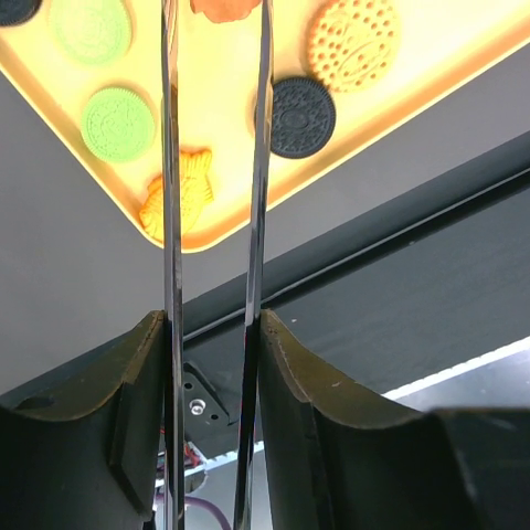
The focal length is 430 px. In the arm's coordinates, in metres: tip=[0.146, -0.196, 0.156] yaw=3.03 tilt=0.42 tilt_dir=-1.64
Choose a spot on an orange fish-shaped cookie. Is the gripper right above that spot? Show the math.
Orange fish-shaped cookie: pixel (194, 165)
Going straight down, the gripper lands at: (218, 197)
Offset right in the image ≈ -0.015 m
Offset up in the image ≈ 0.024 m
Image right, in the arm's axes = (cos(yaw), sin(yaw)) = (cos(3.03), sin(3.03)) = (-0.994, 0.111)
Image up, in the arm's axes = (-sin(yaw), cos(yaw)) = (-0.111, -0.994)
Move = offset right × image right + offset up × image up = -0.015 × (-0.994, 0.111) + 0.024 × (-0.111, -0.994) = (0.012, -0.026) m
New position = tip + move = (0.146, -0.196) + (0.012, -0.026) = (0.158, -0.222) m
Length of the move = √(0.012² + (-0.026)²) = 0.029 m
Lined up (within 0.02 m)? 0.029 ≥ 0.02, so no
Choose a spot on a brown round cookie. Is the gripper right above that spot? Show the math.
Brown round cookie: pixel (353, 38)
Going straight down, the gripper lands at: (218, 197)
Offset right in the image ≈ 0.071 m
Offset up in the image ≈ 0.091 m
Image right, in the arm's axes = (cos(yaw), sin(yaw)) = (cos(3.03), sin(3.03)) = (-0.994, 0.111)
Image up, in the arm's axes = (-sin(yaw), cos(yaw)) = (-0.111, -0.994)
Move = offset right × image right + offset up × image up = 0.071 × (-0.994, 0.111) + 0.091 × (-0.111, -0.994) = (-0.081, -0.083) m
New position = tip + move = (0.146, -0.196) + (-0.081, -0.083) = (0.065, -0.279) m
Length of the move = √((-0.081)² + (-0.083)²) = 0.116 m
Lined up (within 0.02 m)? 0.116 ≥ 0.02, so no
